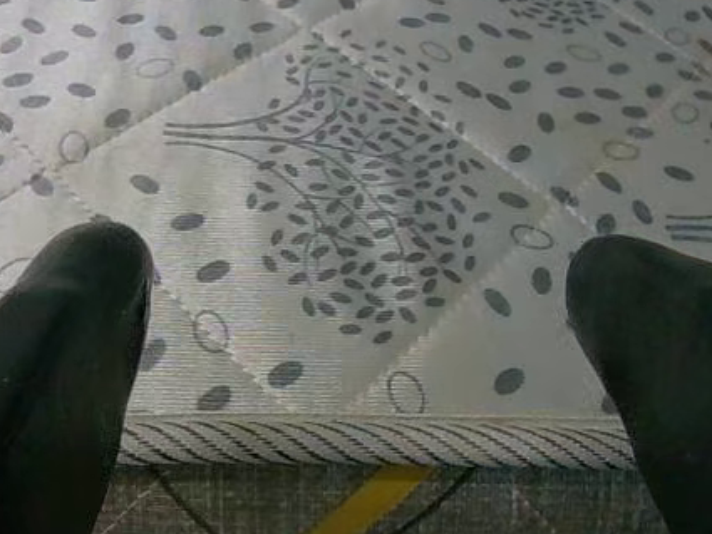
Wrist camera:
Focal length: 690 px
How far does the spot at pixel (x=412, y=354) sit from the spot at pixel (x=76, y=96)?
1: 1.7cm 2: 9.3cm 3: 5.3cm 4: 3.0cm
2
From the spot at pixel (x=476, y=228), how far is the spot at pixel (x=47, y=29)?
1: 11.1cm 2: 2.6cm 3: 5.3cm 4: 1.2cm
1
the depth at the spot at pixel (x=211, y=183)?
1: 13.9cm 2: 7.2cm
1
